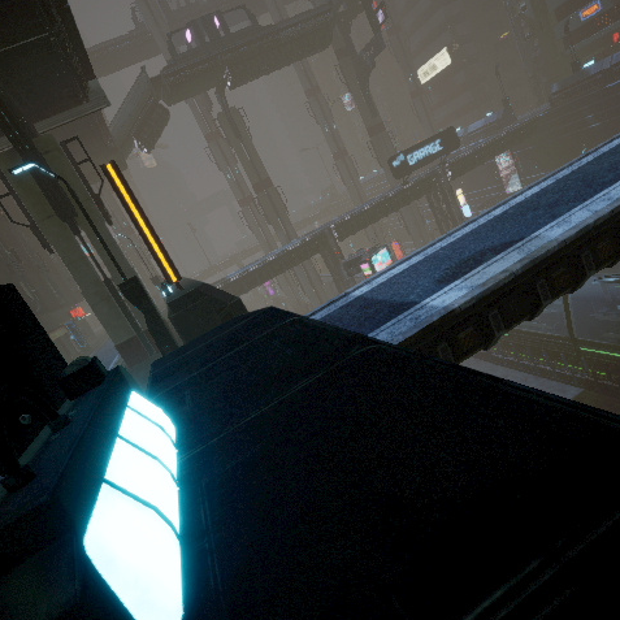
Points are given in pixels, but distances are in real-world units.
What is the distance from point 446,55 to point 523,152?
87.5ft

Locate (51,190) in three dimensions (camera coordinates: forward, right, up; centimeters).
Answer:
(1480, -927, 425)

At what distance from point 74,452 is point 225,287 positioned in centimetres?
3605

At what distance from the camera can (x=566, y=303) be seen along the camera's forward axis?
74.7 feet

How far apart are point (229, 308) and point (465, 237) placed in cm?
673

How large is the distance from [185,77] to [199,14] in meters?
23.8

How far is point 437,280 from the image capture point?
9004mm

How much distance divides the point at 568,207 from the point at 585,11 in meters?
51.7

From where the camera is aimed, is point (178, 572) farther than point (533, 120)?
No

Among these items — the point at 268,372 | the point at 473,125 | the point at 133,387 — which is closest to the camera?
the point at 133,387

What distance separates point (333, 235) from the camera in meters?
39.7

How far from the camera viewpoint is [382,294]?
991cm

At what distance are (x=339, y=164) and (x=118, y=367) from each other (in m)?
62.7

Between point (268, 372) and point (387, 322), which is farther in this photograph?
point (387, 322)

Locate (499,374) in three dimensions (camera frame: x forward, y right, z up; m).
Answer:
(26.49, 11.96, -4.17)

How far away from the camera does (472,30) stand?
213ft

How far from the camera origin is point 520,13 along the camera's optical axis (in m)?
53.2

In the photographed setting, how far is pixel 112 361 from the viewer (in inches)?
838

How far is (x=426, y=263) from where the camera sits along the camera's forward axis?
1066 cm

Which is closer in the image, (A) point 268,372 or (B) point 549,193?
(A) point 268,372

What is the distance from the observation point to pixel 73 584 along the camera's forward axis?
64 cm

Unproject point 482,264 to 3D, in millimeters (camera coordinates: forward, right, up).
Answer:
(8582, 3500, 902)

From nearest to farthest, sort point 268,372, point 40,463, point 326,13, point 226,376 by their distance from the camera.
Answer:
point 40,463 < point 268,372 < point 226,376 < point 326,13
